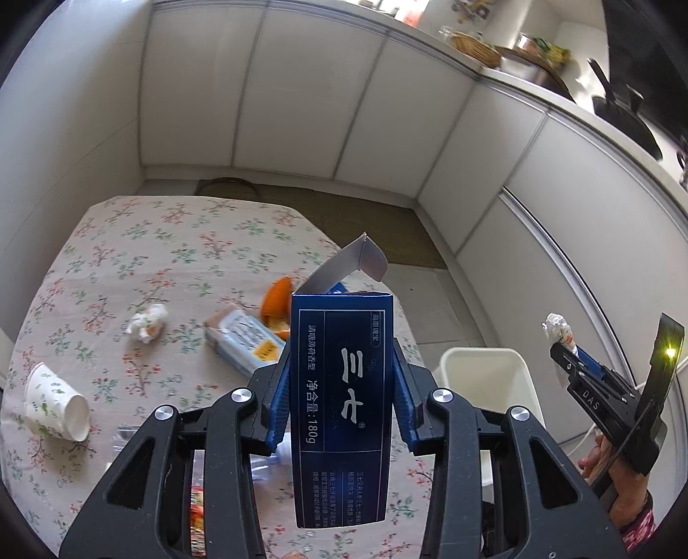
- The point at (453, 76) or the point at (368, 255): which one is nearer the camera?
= point at (368, 255)
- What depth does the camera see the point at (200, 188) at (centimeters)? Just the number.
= 86.4
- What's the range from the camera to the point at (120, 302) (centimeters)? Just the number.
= 25.5
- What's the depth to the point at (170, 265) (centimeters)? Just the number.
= 31.3
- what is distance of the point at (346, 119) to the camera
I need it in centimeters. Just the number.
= 81.6
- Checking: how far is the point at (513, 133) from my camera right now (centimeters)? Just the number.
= 61.7
